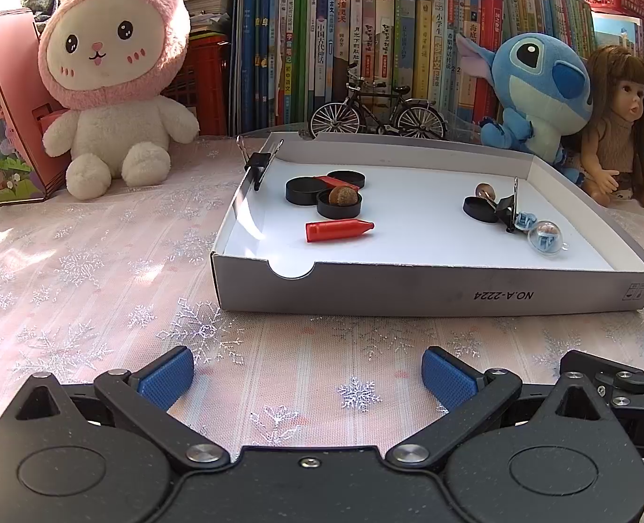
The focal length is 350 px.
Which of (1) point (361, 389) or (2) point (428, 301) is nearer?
(1) point (361, 389)

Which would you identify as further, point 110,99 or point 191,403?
point 110,99

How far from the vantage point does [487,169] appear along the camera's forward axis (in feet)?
1.153

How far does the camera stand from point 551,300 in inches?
6.67

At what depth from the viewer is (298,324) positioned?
17.2 cm

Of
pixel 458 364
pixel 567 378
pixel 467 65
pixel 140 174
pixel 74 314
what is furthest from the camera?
pixel 467 65

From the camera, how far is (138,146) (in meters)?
0.291

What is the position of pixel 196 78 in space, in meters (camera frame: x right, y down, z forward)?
(-0.152, -0.226, 0.370)

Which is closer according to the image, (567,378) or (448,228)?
(567,378)

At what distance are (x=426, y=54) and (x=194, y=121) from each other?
326 mm

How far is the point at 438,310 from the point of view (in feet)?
0.563

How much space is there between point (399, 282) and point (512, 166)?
11.29 inches

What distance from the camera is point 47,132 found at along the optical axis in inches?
10.46

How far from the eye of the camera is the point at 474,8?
35.9 centimetres

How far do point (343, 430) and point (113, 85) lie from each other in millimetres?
339

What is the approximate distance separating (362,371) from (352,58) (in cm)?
40.9

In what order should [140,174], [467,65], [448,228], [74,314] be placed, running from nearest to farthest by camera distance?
[74,314] < [448,228] < [140,174] < [467,65]

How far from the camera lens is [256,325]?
0.555 feet

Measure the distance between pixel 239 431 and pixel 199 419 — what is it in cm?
1.7

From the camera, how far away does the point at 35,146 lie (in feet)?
0.902

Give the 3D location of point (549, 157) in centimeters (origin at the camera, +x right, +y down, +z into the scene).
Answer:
(27.1, -12.4, 34.0)

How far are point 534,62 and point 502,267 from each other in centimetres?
30.3

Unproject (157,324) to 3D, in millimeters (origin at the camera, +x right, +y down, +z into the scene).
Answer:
(-84, 32, 165)
